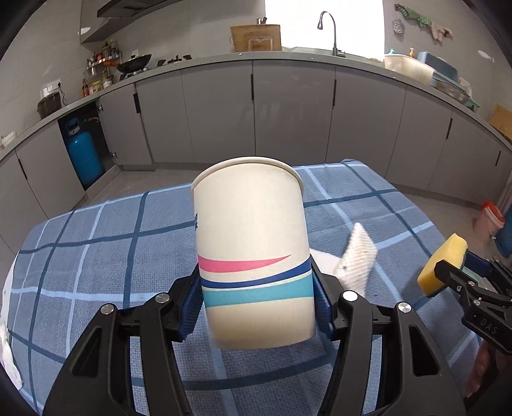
Q1. What's the grasp width for the white paper cup? Give it in inches.
A1. About 2.1 in.

